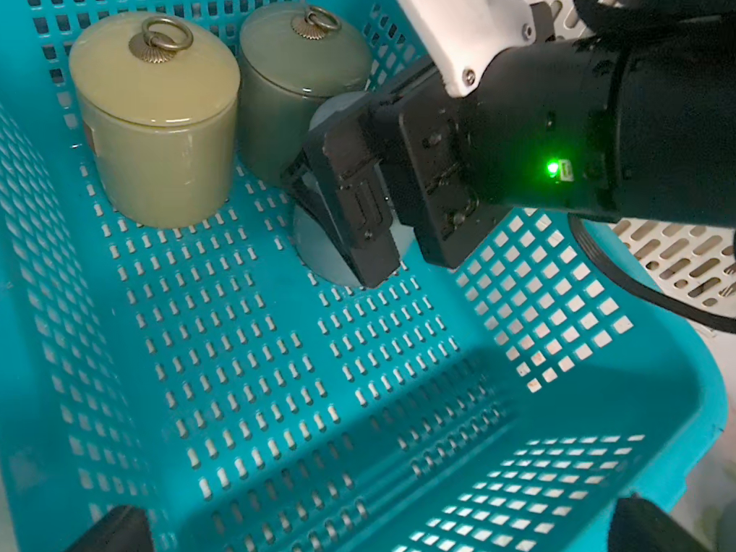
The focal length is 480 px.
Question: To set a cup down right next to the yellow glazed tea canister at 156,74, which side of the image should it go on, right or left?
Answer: left

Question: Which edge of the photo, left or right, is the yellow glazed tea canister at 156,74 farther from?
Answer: right

